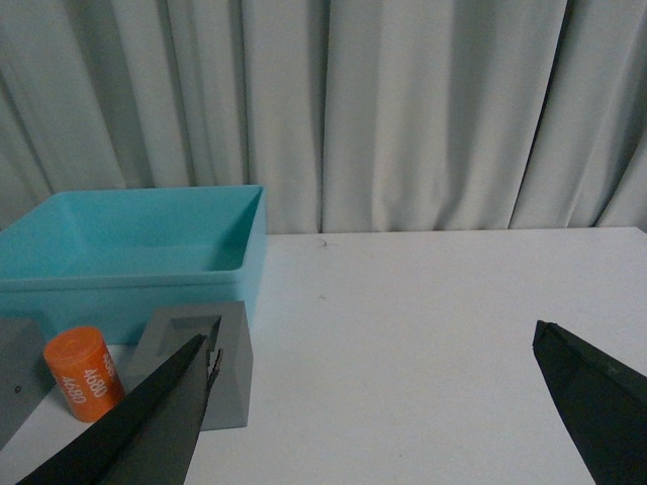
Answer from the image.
the orange cylinder along-axis distance ahead of gripper:
175 millimetres.
tool-frame planar end effector move to the orange cylinder:
223 millimetres to the left, then 185 millimetres down.
